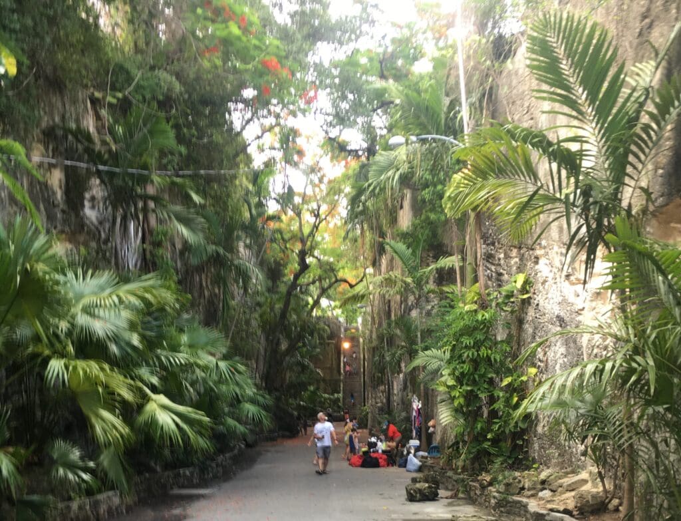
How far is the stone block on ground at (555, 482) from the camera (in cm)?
1123.4
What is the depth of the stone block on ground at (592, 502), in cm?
929.7
